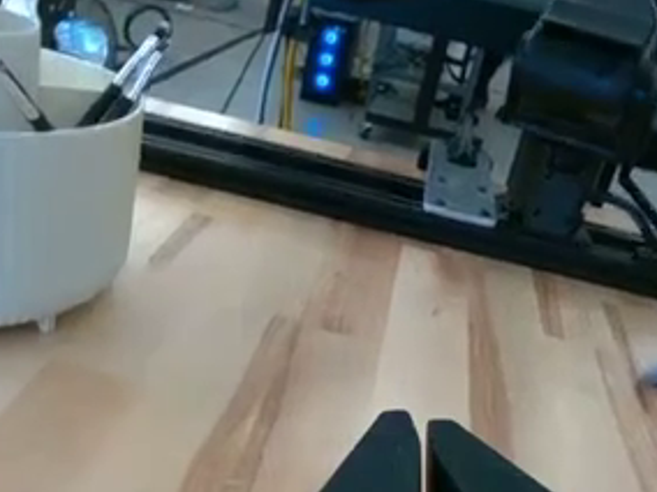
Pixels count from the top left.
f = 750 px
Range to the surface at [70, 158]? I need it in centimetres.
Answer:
28.7cm
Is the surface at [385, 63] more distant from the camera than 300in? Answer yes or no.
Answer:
no
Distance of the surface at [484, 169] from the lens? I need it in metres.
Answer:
0.596m
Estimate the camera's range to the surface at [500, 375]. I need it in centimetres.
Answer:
36.0cm
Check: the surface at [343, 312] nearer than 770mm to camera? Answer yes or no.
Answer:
yes
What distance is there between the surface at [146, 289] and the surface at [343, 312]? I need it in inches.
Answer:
3.9in
